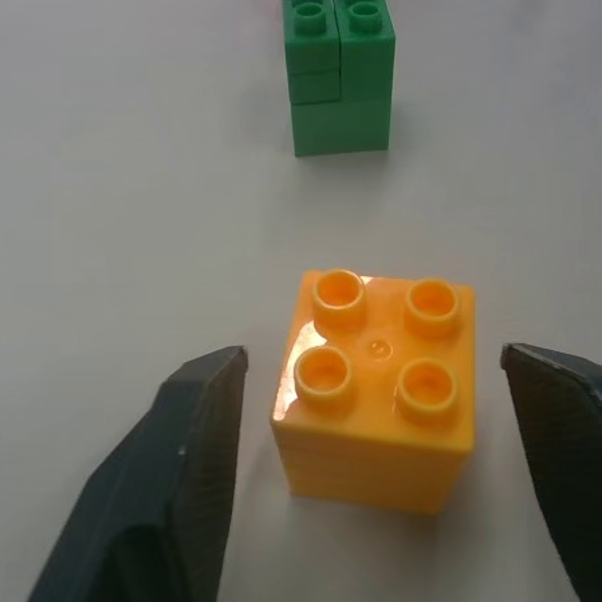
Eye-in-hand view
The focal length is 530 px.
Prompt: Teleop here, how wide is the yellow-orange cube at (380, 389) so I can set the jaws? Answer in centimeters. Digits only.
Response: 3

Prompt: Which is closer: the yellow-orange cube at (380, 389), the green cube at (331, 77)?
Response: yellow-orange cube

